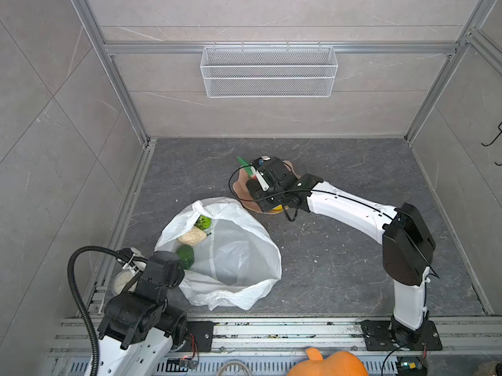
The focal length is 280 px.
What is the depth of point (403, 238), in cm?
48.0
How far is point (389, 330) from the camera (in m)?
0.76
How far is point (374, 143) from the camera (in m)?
1.22
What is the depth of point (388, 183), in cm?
108.0
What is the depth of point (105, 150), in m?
0.97
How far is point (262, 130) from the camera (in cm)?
124.1
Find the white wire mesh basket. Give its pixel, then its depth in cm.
(275, 75), 89.8 cm
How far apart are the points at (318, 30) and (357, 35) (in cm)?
13.0
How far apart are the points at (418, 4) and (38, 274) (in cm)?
129.3
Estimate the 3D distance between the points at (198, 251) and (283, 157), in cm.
49.7
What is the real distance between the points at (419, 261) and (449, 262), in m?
0.52
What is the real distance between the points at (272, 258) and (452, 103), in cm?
84.7
